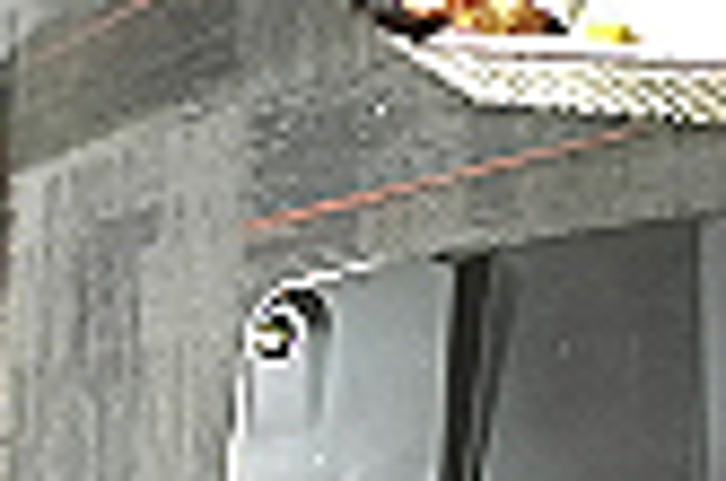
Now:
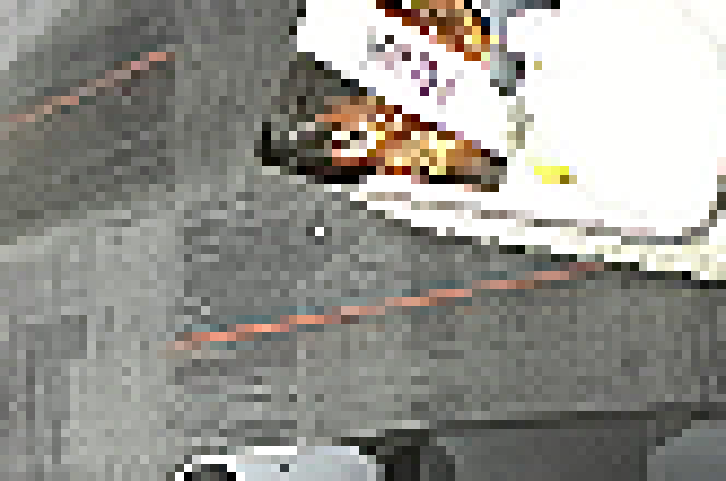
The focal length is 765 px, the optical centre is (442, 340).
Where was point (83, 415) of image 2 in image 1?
[157, 298]
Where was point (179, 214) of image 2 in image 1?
[247, 106]
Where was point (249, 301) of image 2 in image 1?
[314, 183]
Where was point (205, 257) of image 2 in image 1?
[275, 144]
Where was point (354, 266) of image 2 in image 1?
[415, 143]
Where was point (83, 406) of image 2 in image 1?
[157, 290]
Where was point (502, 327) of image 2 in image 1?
[558, 189]
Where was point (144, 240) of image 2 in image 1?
[214, 133]
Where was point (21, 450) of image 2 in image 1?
[99, 334]
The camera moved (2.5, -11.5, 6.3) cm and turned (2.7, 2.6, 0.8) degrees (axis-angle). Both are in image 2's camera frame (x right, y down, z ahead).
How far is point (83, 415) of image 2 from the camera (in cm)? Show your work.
Same point in image 1: (157, 298)
Lens distortion: small
Without the rotation = (157, 298) rotated by (-2.7, -2.6, -0.8) degrees = (117, 338)
Disparity in y = 338 - 415 = -77 px
Pixels from centre = 338 - 340 = -2 px
Depth = (focal length * move down - pixels from centre * move ahead) / disparity = (765 * (-11.5) - (-2) * 6.3) / (-77) = (-8797.5 - (-12.6)) / (-77) = -8784.9 / (-77) = 114.1 cm
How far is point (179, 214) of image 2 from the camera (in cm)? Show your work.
Same point in image 1: (247, 106)
Lens distortion: small
Without the rotation = (247, 106) rotated by (-2.7, -2.6, -0.8) degrees = (209, 145)
Disparity in y = 145 - 214 = -69 px
Pixels from centre = 145 - 340 = -195 px
Depth = (focal length * move down - pixels from centre * move ahead) / disparity = (765 * (-11.5) - (-195) * 6.3) / (-69) = (-8797.5 - (-1228.5)) / (-69) = -7569 / (-69) = 109.7 cm
